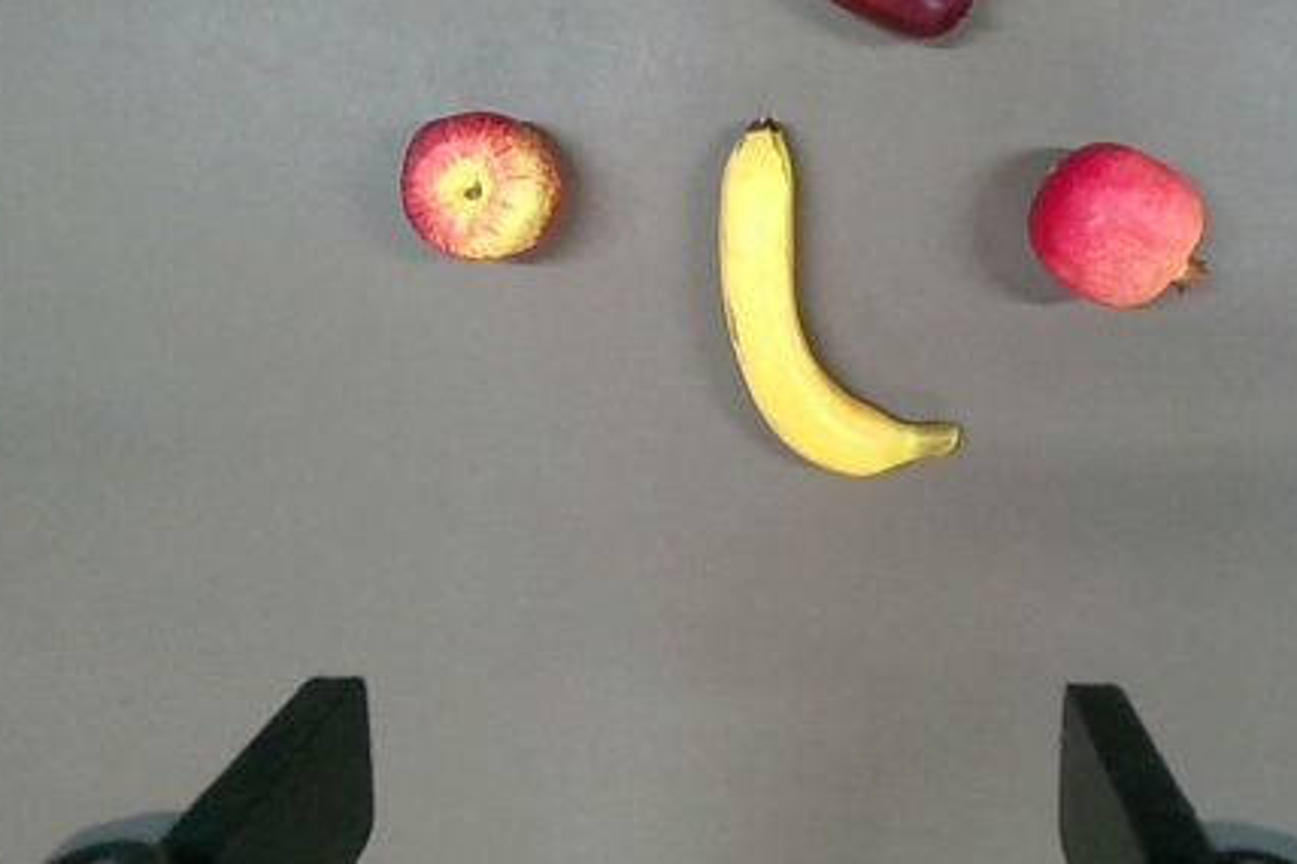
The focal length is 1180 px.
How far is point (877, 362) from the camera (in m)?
0.61
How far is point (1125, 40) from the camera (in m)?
0.59
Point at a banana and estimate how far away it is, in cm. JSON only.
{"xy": [828, 425], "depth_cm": 58.1}
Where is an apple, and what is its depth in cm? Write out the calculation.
Position in the image: (480, 168)
Opposite edges: (401, 186), (562, 186)
Size in pixels = 562 - 401 = 161 px
Physical size ≈ 7.3 cm
Distance = focal length * physical size / size in pixels = 1180 * 7.3 / 161 = 53.5 cm
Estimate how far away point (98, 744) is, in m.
0.65
